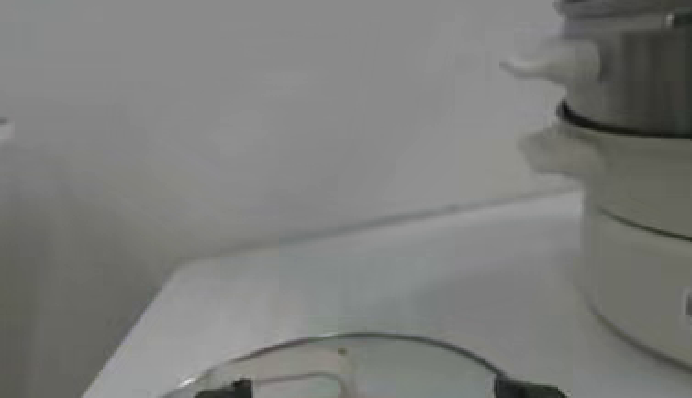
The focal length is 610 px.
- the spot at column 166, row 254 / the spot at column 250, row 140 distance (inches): 7.3
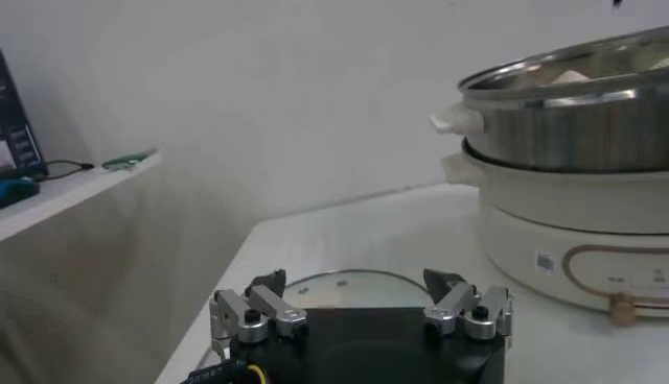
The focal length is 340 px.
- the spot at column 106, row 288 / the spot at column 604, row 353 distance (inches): 39.9
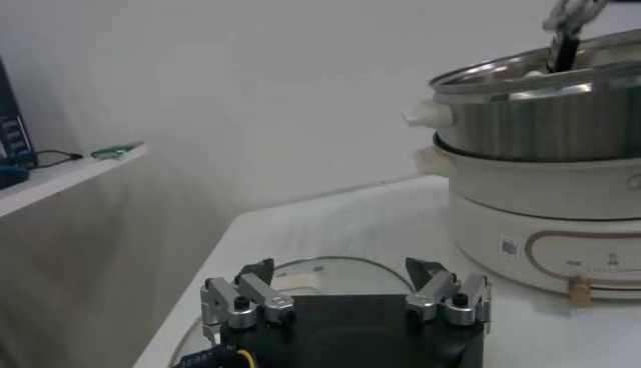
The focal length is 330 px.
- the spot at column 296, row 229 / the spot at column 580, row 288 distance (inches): 16.7
